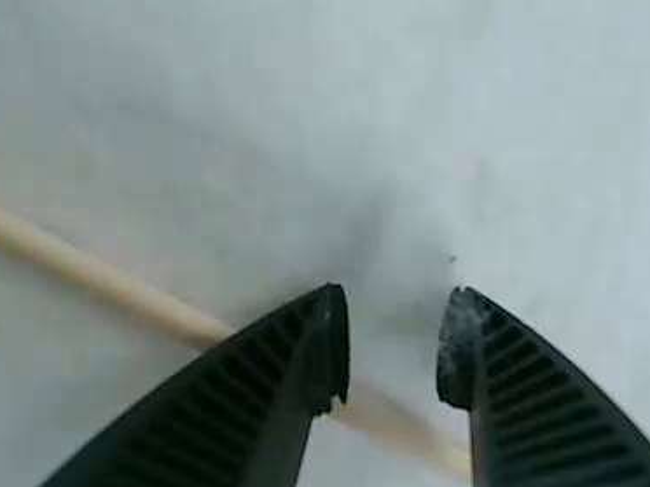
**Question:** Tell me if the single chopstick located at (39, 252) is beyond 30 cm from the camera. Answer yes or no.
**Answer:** No

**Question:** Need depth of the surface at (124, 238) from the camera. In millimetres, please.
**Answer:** Approximately 158 mm

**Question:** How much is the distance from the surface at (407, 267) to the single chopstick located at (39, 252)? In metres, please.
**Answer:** Approximately 0.073 m

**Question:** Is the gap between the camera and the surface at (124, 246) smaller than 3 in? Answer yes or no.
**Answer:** No

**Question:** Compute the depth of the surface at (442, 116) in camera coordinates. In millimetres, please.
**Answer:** Approximately 158 mm

